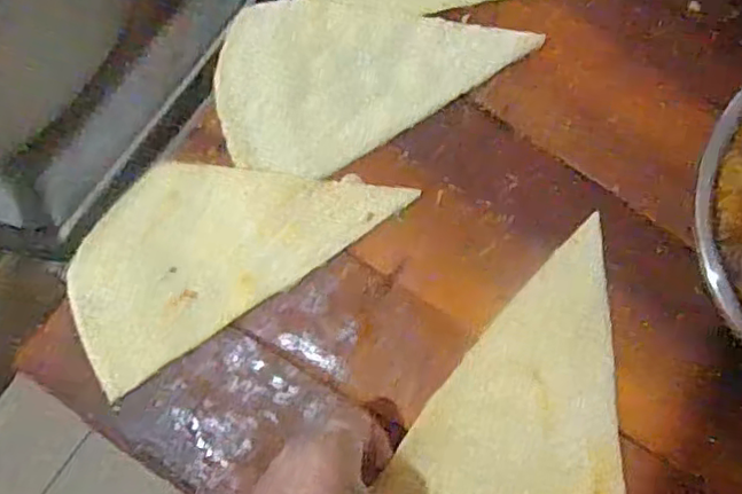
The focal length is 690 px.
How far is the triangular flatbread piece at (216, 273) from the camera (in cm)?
50.9
